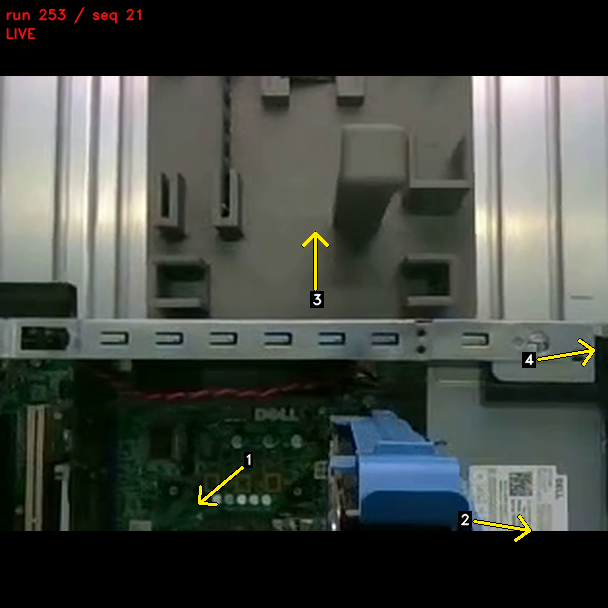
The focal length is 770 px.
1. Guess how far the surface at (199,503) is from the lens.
46.1 cm.
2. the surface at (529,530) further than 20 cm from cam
Yes.
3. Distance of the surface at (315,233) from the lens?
48.8 cm.
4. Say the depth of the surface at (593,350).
31.4 cm.
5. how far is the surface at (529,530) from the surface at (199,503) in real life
21.5 cm.
